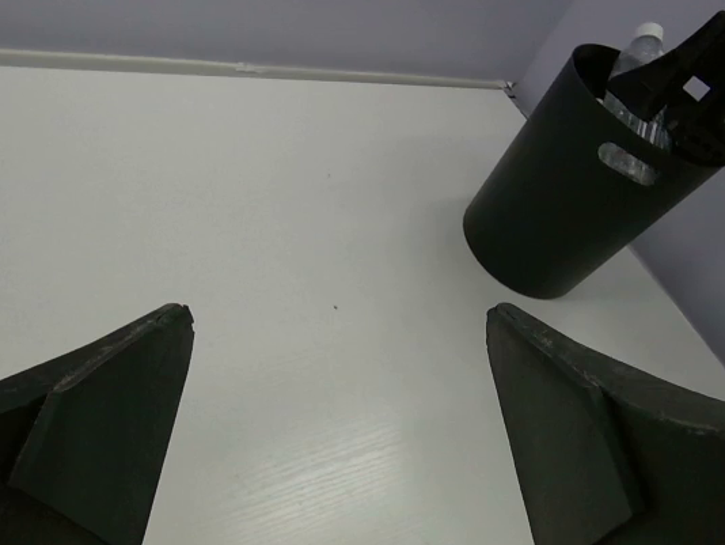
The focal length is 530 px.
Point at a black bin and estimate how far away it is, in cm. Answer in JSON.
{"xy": [551, 214], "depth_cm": 57.1}
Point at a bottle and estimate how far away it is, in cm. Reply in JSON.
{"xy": [645, 48], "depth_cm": 54.2}
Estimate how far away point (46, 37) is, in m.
0.620
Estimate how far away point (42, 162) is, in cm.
52.6
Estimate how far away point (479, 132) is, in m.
0.867
